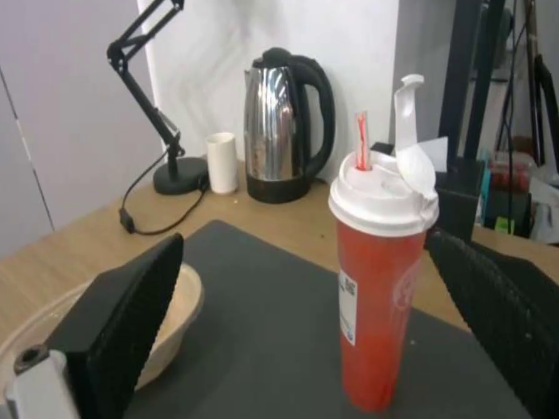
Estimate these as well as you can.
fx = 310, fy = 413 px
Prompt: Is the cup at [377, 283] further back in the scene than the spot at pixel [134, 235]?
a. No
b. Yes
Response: a. No

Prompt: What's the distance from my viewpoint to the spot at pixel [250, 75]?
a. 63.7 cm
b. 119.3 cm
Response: a. 63.7 cm

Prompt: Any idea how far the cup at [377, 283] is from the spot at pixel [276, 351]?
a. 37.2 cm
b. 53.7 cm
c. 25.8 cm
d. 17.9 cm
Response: d. 17.9 cm

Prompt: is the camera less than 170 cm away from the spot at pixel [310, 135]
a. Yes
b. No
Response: a. Yes

